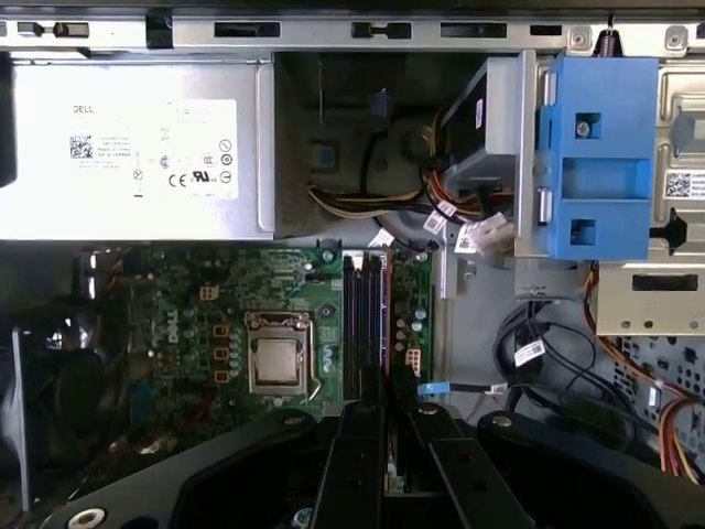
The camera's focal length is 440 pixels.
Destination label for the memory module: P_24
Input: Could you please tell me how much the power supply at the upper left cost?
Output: Sorry, the photo can't show its price.
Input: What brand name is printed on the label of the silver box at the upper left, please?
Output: DELL
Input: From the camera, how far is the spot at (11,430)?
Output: about 20.7 cm
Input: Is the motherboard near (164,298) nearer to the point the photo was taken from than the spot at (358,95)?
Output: no
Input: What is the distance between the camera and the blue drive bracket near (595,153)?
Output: about 17.7 cm
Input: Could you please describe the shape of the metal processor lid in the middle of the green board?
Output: It is roughly square with a flat face.
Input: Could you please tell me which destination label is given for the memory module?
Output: The destination label given for the memory module is P_24.
